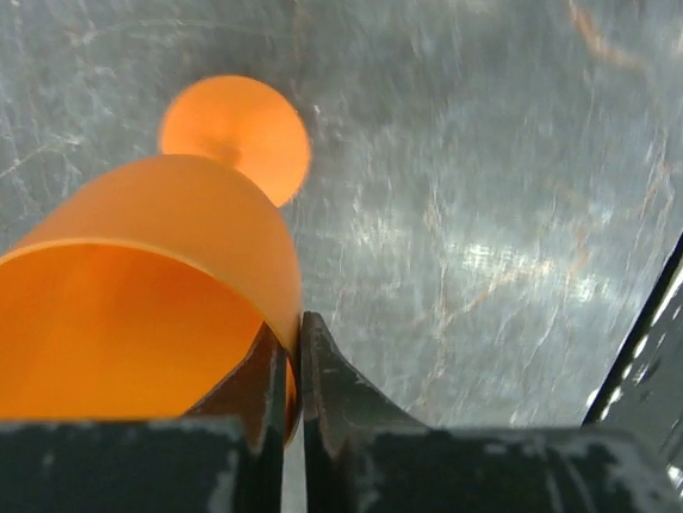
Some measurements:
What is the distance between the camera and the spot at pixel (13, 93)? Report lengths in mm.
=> Approximately 283 millimeters.
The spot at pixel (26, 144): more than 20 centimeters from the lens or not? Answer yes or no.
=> yes
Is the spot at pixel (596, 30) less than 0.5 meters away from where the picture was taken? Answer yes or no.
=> yes
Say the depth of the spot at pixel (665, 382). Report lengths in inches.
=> I'd say 11.7 inches.
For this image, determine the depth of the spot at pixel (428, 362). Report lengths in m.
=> Approximately 0.313 meters.
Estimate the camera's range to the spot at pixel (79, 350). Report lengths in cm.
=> Its depth is about 14.9 centimeters.
